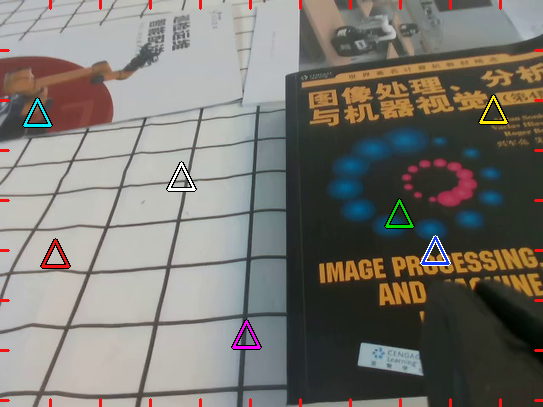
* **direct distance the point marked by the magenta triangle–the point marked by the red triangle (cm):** 14.6
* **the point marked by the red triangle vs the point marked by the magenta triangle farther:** point marked by the red triangle
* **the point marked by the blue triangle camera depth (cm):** 24.0
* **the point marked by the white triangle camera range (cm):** 37.1
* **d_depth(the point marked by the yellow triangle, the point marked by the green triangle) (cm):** 5.6
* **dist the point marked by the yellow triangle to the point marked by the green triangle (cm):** 11.0
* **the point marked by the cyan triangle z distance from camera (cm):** 47.0
